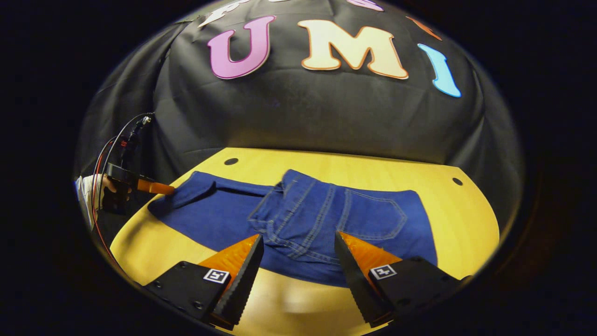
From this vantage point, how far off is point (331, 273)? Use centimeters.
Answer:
16 centimeters, roughly.
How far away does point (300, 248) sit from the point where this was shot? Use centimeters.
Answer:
That's 19 centimeters.
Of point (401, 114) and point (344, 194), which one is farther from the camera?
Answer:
Point (401, 114), it's more distant.
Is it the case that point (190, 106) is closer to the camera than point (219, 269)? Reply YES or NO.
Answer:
NO.
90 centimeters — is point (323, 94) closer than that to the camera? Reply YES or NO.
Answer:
YES.
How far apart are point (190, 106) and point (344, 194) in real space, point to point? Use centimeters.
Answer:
I'd say 74 centimeters.
